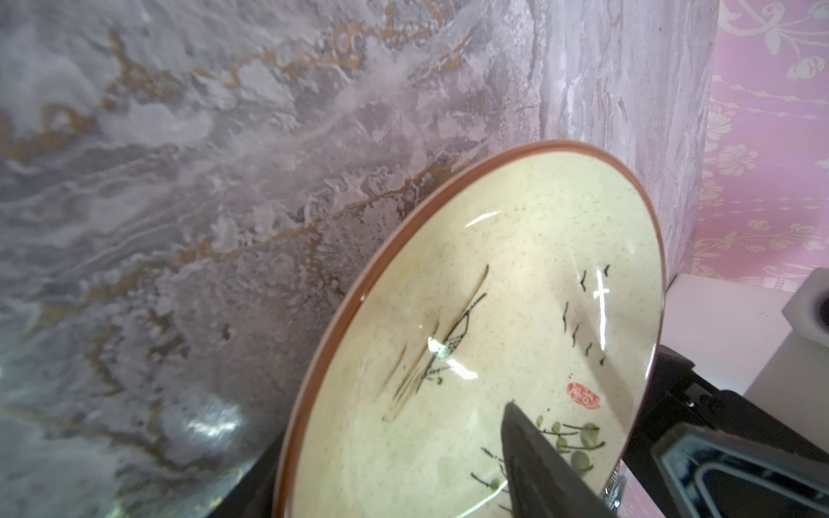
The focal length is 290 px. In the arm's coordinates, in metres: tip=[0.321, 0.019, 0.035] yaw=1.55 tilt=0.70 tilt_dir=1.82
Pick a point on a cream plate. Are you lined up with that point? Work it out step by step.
Cream plate: pixel (502, 303)
Going straight down, the gripper lands at: (390, 397)
Offset right in the picture ≈ 0.058 m
Offset up in the picture ≈ 0.018 m
Picture right, in the arm's axes = (cos(yaw), sin(yaw)) = (cos(1.55), sin(1.55)) = (0.021, 1.000)
Picture up, in the arm's axes = (-sin(yaw), cos(yaw)) = (-1.000, 0.021)
Move = offset right × picture right + offset up × picture up = 0.058 × (0.021, 1.000) + 0.018 × (-1.000, 0.021) = (-0.017, 0.058) m
New position = tip + move = (0.321, 0.019) + (-0.017, 0.058) = (0.304, 0.077) m
Distance to move = √((-0.017)² + 0.058²) = 0.060 m
Lined up (within 0.02 m)? 0.060 ≥ 0.02, so no
